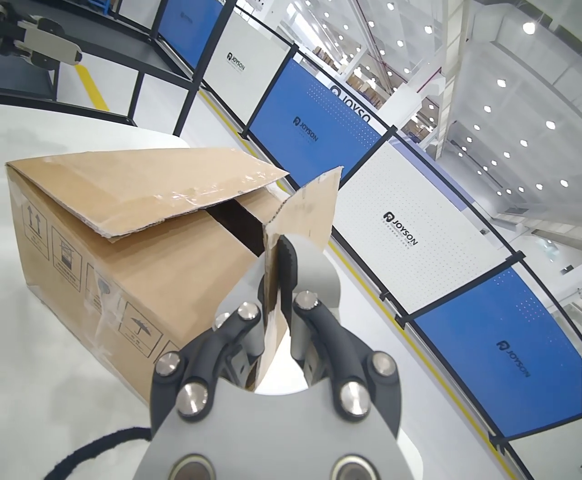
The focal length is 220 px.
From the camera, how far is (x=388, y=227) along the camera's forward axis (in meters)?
2.17

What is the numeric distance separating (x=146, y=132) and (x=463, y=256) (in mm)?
2354

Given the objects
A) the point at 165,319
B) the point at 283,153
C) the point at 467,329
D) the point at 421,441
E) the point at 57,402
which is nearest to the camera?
the point at 165,319

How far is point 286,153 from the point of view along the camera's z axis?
8.789ft

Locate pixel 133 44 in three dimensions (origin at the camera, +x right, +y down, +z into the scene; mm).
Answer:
(-457, -607, 604)

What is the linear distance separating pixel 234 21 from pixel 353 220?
2.90m

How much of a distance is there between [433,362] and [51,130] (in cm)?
292.5

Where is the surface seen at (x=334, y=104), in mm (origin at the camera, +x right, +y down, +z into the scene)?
(526, -1457, 2233)

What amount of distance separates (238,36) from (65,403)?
3.63 metres

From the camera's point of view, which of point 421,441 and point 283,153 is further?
point 283,153

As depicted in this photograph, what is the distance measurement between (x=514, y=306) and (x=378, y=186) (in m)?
1.52

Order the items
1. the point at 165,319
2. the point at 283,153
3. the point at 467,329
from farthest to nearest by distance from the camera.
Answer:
the point at 283,153 > the point at 467,329 > the point at 165,319

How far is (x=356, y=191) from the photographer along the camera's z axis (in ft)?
7.52

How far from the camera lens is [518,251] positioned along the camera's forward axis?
163.5 cm

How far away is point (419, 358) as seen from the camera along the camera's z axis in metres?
1.99

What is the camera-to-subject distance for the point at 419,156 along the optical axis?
191.7 centimetres

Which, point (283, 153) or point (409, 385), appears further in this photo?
point (283, 153)

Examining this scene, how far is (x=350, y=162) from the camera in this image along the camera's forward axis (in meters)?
2.27

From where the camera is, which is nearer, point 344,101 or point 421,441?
point 421,441

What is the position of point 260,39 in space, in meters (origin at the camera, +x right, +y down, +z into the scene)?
(-0.284, -2.423, 2.442)

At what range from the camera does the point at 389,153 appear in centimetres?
204.5

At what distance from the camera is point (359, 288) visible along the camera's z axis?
2096 mm

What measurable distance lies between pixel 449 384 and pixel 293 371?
2.56 m
